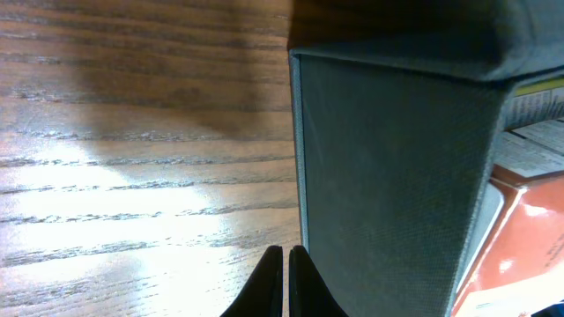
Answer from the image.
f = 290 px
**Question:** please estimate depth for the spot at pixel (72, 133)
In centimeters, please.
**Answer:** Approximately 9.3 centimeters.

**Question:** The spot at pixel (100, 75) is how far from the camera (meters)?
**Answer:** I'd estimate 0.090 meters.

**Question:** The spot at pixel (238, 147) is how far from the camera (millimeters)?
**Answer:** Roughly 120 millimeters.

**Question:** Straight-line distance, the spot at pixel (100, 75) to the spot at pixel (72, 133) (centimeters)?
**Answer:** They're about 2.2 centimeters apart.

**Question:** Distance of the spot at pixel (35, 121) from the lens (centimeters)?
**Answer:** I'd estimate 8.8 centimeters.

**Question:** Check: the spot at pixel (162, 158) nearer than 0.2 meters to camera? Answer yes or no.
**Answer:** yes

